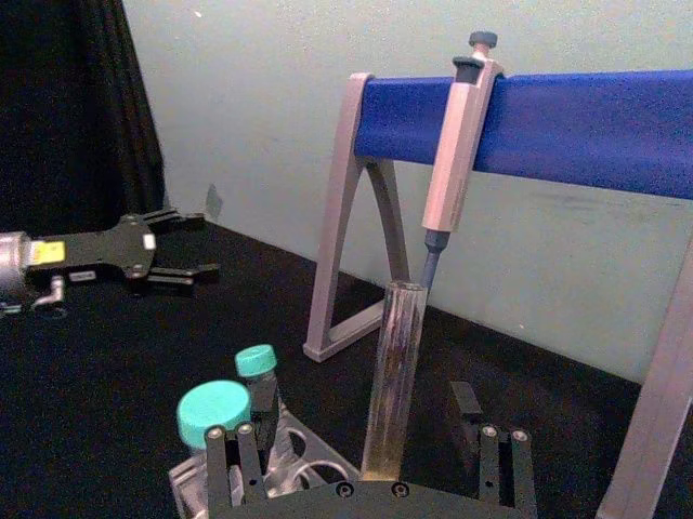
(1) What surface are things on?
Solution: They are on a black surface in front of a pale wall.
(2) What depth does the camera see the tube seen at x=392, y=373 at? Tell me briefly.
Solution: The depth of the tube seen at x=392, y=373 is 18.4 cm.
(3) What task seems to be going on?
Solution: Robotic handling of lab tubes
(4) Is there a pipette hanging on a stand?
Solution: Yes, a pipette is hanging on a stand.
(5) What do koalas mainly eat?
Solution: Eucalyptus leaves
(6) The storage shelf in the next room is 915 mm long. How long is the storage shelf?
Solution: 915 mm
